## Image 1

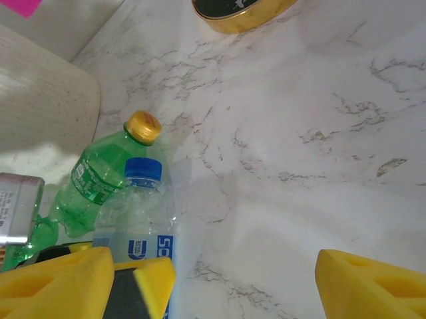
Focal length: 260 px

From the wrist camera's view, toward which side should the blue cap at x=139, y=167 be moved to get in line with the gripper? Right.
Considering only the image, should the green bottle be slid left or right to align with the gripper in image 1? Right.
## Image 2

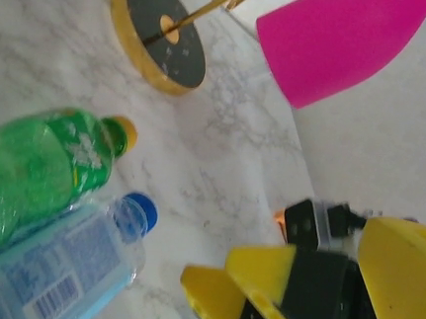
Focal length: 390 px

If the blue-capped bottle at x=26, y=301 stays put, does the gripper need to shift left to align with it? Yes.
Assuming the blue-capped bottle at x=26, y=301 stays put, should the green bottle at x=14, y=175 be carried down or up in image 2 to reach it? Down.
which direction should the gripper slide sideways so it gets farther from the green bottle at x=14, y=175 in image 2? Right.
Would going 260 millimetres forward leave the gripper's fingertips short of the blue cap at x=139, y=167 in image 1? No.
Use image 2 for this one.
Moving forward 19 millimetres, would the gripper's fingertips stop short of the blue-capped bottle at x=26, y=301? Yes.
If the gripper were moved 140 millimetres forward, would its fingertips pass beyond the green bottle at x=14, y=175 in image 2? Yes.
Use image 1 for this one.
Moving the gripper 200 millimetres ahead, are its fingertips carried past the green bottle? Yes.
